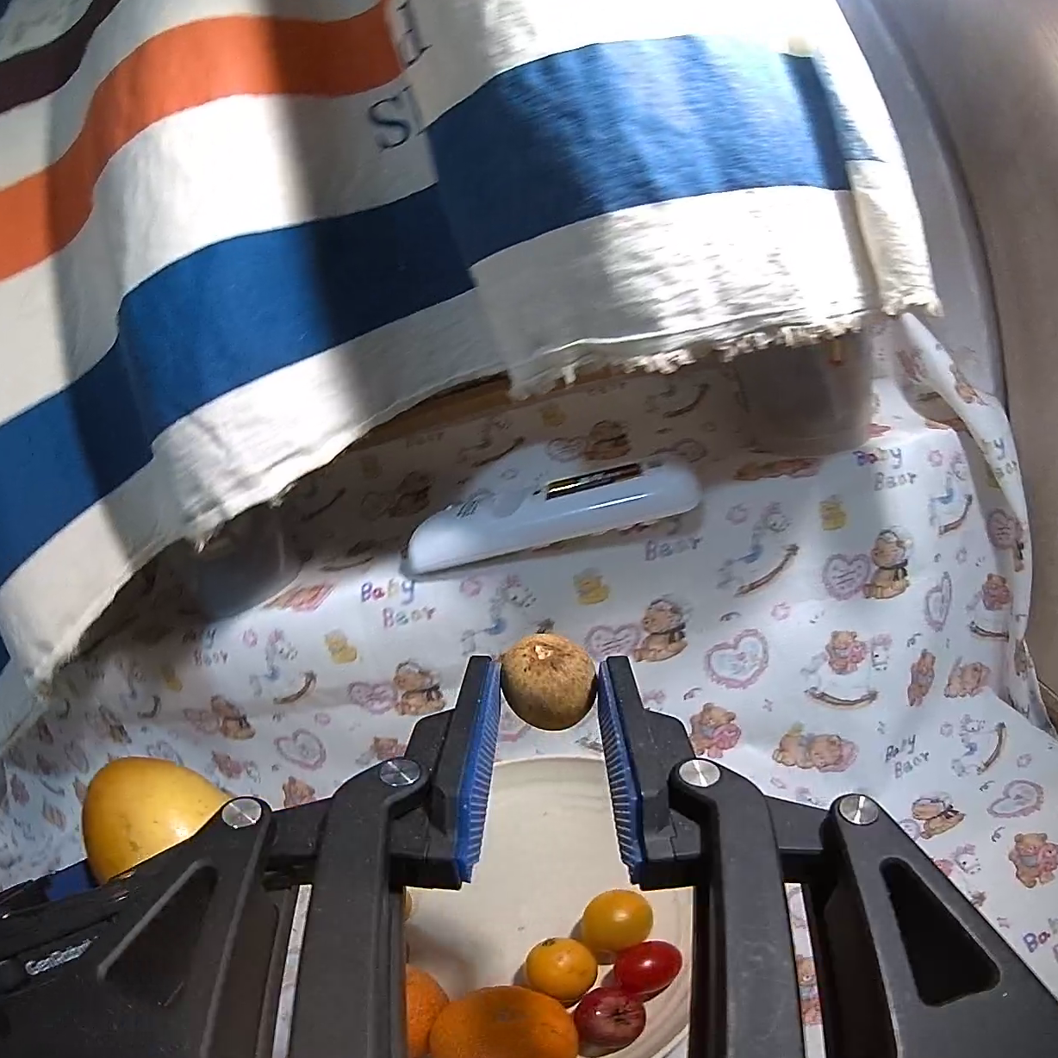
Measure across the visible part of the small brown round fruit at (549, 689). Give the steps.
Actual size ≈ 2.4 cm
Endpoints: (545, 633), (553, 731)
Size in the image = sqrt((553 - 545)^2 + (731 - 633)^2) = 98 px
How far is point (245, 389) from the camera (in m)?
0.18
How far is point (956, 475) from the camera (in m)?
0.24
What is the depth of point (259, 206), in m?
0.17
